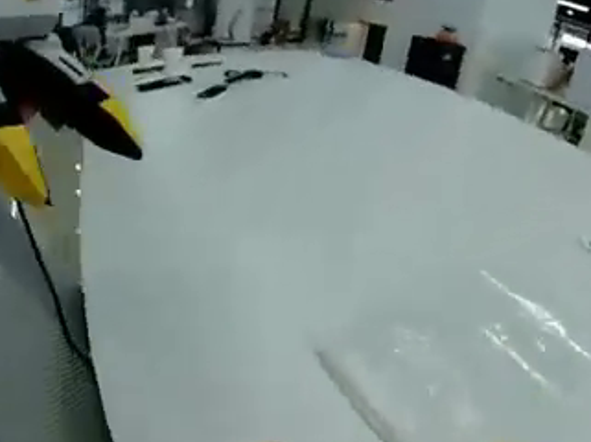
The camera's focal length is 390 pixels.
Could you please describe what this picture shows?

A wide white tabletop with a shiny transparent item near the front, a few dark items at the far end, a black and yellow gripper at the left, and a cluttered room behind.

Report the depth value at the point at (475, 372). Use a full sentence.

Along the camera's viewing axis, the point at (475, 372) is 26.2 centimeters out.

Could you work out the distance between the spot at pixel (236, 194) and the point at (475, 372)? Use a full sentence.

In the real scene, the spot at pixel (236, 194) and the point at (475, 372) are separated by 34.7 centimeters, point to point.

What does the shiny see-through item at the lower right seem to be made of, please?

Clear plastic

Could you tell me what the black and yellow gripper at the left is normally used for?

Grasping and holding objects

Work out how far the spot at pixel (420, 26) is from the camera's viewpoint. Use a full sentence.

Looking through the camera, the spot at pixel (420, 26) is about 285.5 centimeters away.

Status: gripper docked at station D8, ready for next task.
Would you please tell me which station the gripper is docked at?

Station D8

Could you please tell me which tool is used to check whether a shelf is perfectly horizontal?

A spirit level

